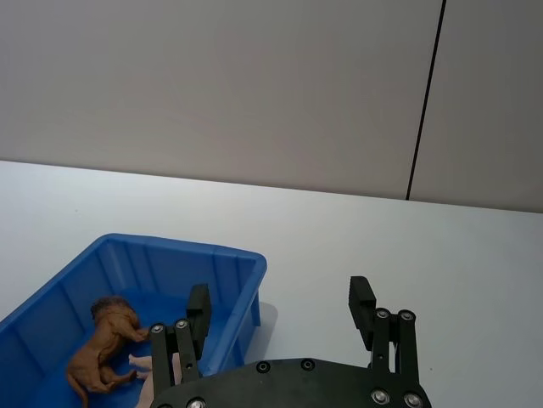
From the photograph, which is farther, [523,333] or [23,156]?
[23,156]

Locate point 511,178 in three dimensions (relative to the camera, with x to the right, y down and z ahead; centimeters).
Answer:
(33.2, -3.6, 45.7)

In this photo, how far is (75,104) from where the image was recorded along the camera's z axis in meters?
0.598

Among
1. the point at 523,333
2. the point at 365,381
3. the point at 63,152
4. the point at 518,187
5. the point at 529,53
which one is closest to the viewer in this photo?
the point at 365,381

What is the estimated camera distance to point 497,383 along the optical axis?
27.4 centimetres

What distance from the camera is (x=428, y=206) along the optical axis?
1.623 ft

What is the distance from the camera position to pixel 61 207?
0.533 metres

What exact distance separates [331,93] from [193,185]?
27.1 cm

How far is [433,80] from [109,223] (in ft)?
1.607

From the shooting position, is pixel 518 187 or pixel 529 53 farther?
pixel 518 187

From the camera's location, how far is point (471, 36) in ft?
1.281

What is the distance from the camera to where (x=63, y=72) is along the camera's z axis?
56.7 centimetres

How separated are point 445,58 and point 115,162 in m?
0.573

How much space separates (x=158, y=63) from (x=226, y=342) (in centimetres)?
44.6

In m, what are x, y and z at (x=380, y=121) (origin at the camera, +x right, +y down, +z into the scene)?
(0.155, -0.117, 0.471)

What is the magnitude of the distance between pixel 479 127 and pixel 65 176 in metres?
0.688

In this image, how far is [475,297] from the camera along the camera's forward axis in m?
0.351

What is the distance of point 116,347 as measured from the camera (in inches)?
11.19

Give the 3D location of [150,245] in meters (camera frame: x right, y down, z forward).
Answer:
(-0.117, 0.040, 0.327)

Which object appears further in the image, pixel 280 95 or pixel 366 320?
pixel 280 95

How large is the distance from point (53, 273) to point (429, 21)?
0.552 metres

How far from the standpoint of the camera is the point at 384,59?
43.0 centimetres

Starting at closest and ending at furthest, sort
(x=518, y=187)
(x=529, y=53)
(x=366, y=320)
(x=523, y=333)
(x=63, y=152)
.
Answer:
(x=366, y=320), (x=523, y=333), (x=529, y=53), (x=518, y=187), (x=63, y=152)
